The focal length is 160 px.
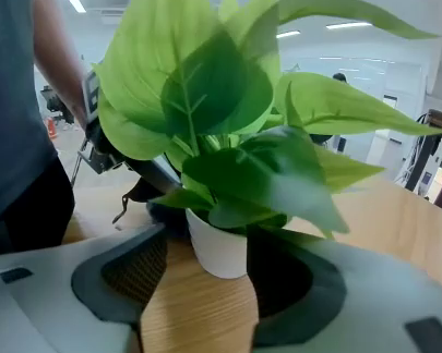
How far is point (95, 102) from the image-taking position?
0.155 meters

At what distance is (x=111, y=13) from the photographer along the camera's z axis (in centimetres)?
232.0

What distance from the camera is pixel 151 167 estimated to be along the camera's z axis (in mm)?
171

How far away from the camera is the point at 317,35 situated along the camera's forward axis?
3411 millimetres

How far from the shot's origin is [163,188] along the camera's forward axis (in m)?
0.181
